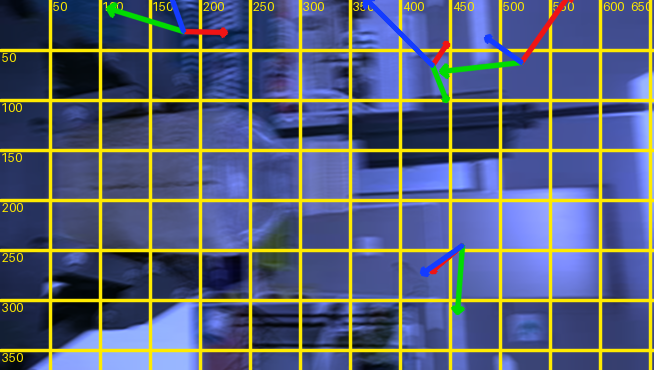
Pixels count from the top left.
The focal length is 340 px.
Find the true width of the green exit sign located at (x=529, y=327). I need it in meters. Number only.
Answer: 0.24
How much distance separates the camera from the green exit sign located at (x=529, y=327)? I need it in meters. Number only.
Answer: 2.98
